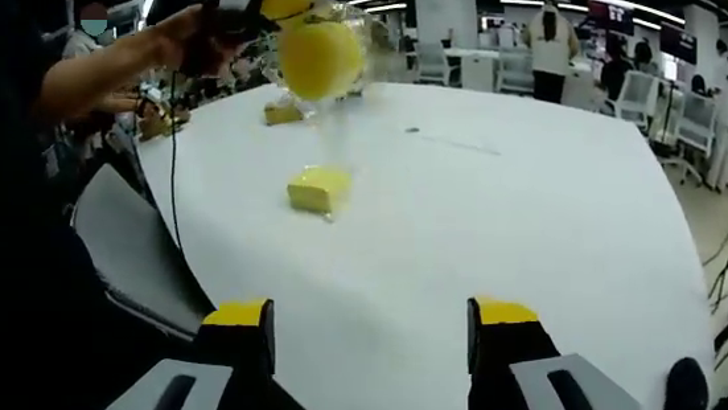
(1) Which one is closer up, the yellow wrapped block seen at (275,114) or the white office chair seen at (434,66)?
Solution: the yellow wrapped block
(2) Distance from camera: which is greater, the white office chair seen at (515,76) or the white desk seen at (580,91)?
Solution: the white office chair
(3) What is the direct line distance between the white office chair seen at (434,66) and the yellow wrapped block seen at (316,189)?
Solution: 331.4 centimetres
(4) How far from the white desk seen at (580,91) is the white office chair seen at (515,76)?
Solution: 77.8 centimetres
